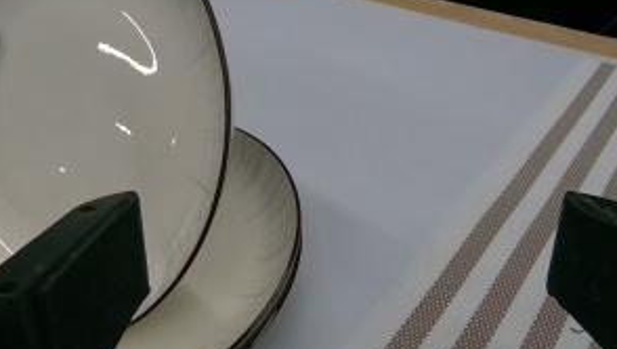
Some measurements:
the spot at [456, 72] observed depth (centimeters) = 37.6
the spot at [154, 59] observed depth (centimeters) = 18.7
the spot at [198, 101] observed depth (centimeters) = 17.7
